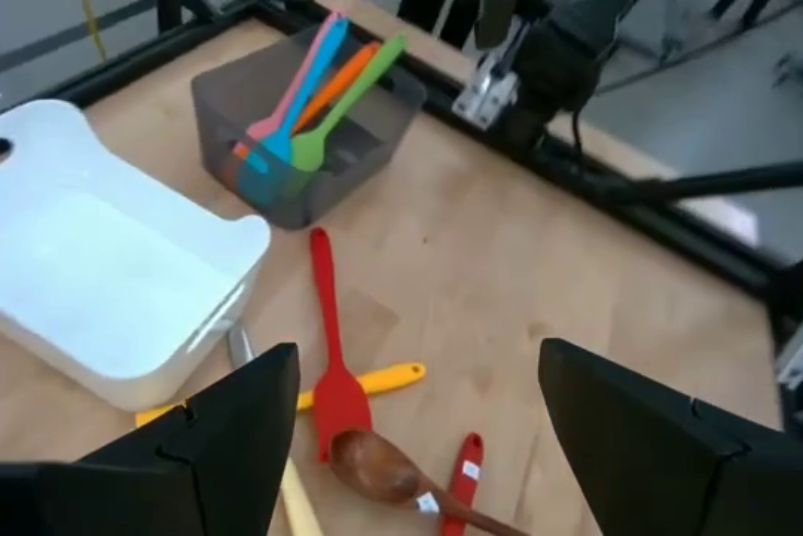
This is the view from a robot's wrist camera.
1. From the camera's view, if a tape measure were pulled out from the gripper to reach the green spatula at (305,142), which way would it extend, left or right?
Left.
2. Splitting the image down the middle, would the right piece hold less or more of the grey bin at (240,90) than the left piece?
Less.
